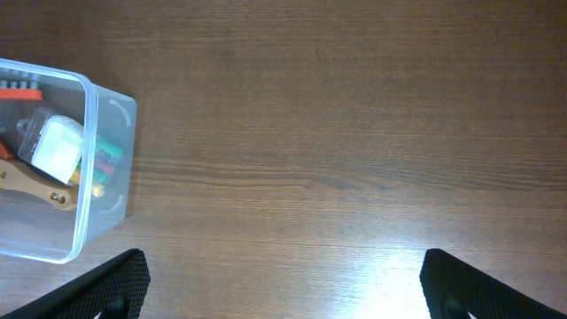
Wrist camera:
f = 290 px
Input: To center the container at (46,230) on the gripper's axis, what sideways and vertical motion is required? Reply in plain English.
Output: The alignment correction needed for the container at (46,230) in gripper coordinates is 31.6 centimetres left and 17.5 centimetres down.
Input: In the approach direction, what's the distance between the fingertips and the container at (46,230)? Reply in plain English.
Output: The gripper's remaining advance to be level with the container at (46,230) is 23.3 centimetres.
